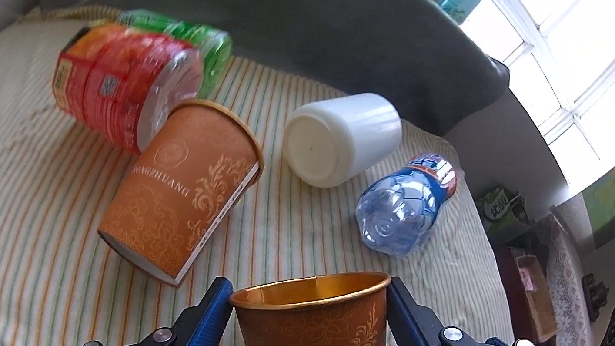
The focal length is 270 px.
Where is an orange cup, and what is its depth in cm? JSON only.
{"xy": [200, 162], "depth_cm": 11.8}
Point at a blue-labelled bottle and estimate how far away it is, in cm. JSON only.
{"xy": [396, 211], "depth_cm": 19.0}
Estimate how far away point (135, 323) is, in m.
0.115
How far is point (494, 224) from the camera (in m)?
0.596
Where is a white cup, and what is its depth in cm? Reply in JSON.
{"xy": [333, 139], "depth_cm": 18.5}
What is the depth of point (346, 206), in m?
0.240
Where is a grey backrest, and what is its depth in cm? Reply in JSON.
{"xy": [304, 5], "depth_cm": 28.1}
